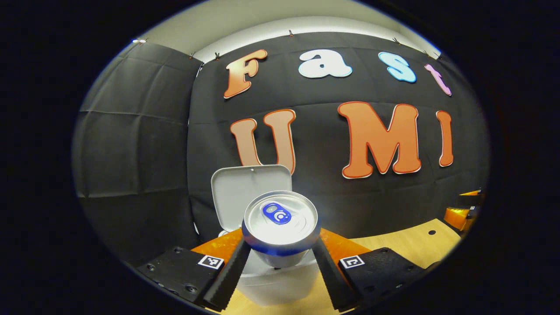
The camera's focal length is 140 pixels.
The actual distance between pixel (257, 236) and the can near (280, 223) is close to 2.1 cm.
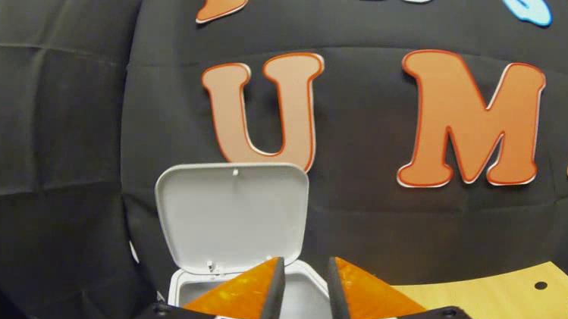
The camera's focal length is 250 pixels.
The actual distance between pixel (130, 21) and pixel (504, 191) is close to 125.4 cm.
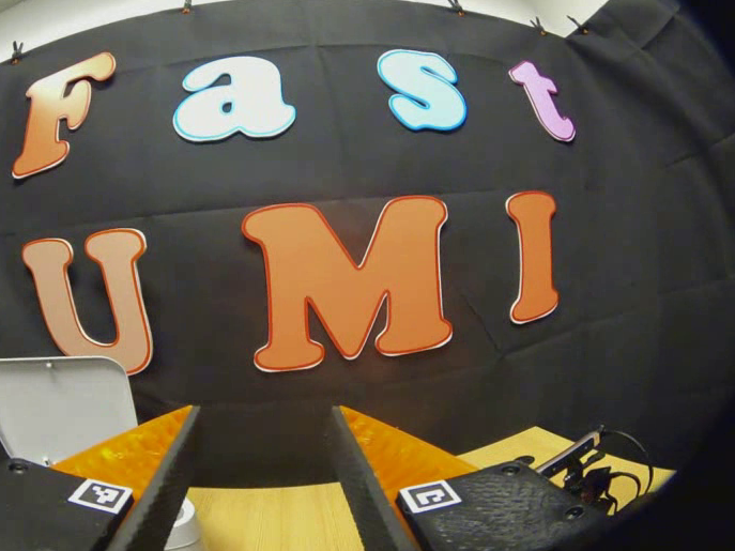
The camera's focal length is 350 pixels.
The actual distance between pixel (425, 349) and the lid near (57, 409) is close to 62.8 cm.
